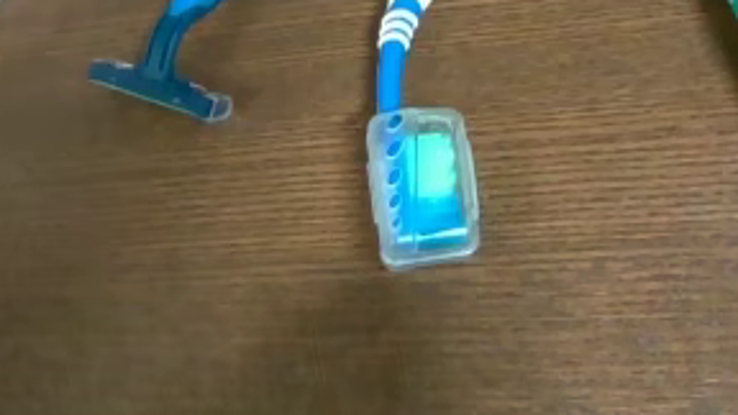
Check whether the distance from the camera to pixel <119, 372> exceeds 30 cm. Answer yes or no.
No
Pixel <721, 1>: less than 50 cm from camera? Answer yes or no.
Yes
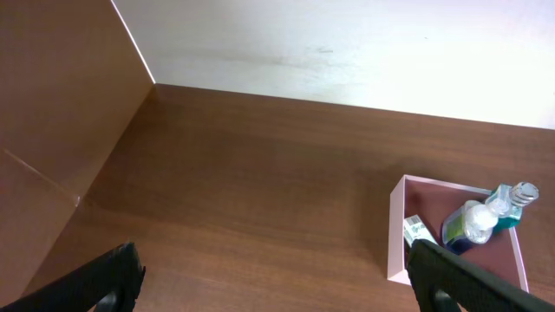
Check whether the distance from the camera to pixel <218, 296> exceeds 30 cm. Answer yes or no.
Yes
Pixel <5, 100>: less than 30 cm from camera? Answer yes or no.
No
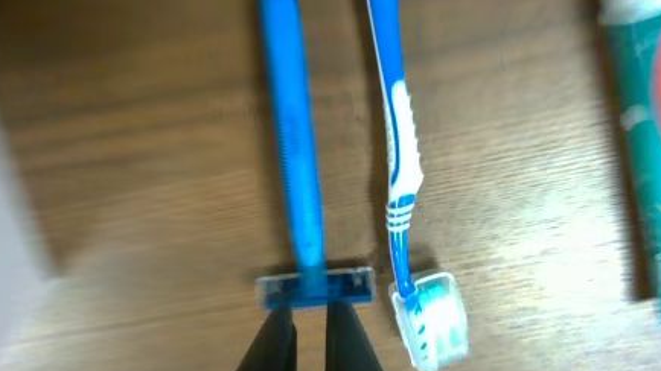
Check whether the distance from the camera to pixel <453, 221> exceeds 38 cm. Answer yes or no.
No
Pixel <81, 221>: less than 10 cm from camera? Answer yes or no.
No
